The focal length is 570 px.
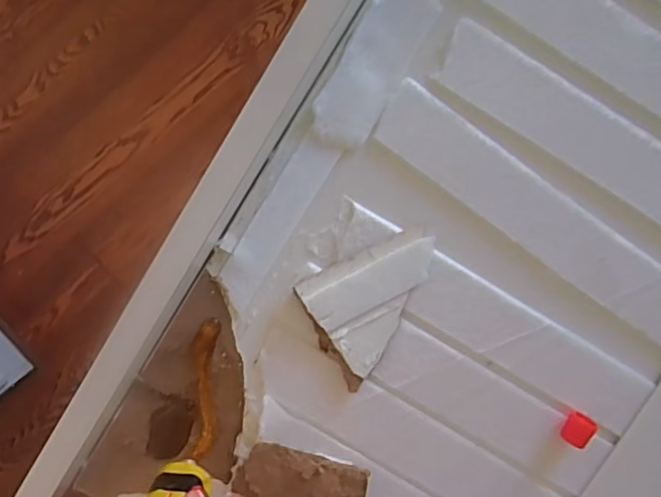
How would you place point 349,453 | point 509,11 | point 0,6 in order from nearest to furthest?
point 509,11, point 349,453, point 0,6

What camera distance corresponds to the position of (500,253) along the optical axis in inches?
10.08

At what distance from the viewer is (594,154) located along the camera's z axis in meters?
0.249

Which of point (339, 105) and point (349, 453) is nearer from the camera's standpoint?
point (339, 105)

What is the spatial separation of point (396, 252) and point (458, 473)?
107mm

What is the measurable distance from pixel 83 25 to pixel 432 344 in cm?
90.8

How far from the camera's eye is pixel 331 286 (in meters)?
0.245

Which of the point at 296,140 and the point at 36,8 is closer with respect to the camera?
the point at 296,140

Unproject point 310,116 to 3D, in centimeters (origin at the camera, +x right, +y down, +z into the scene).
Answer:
(-0.9, -5.6, 23.9)

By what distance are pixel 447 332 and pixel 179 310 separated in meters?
0.120

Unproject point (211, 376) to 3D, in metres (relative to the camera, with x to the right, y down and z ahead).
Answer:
(-0.054, 0.058, 0.258)

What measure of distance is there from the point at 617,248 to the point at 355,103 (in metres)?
0.130

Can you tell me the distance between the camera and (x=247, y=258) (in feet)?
0.810

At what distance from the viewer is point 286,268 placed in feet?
0.821

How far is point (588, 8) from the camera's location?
0.780 feet

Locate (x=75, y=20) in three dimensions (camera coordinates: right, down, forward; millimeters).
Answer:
(-427, -381, 917)

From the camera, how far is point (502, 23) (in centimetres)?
23.8

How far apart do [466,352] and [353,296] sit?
0.057m

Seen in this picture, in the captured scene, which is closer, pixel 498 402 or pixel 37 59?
pixel 498 402

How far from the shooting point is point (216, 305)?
0.252 meters

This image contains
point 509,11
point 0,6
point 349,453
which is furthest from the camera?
point 0,6

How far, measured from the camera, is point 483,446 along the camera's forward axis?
265 mm

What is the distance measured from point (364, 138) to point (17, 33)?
0.921 metres
